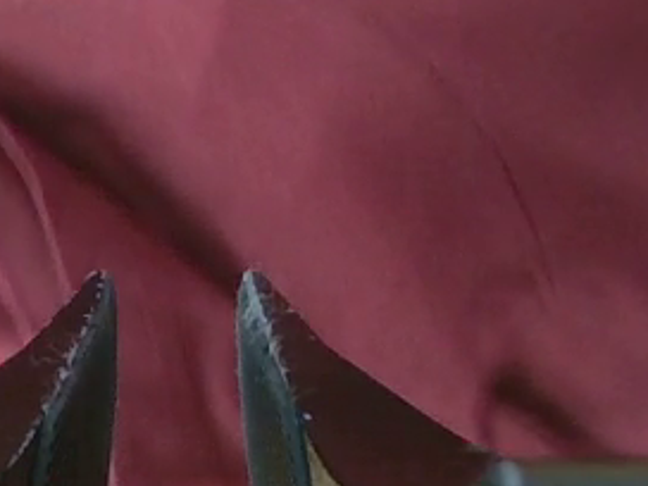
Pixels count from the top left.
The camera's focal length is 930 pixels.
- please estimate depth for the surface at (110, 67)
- 196 mm
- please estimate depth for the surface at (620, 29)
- 142 mm
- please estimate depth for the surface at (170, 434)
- 198 mm
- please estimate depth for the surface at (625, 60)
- 144 mm
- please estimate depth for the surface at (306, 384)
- 99 mm
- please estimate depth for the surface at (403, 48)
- 163 mm
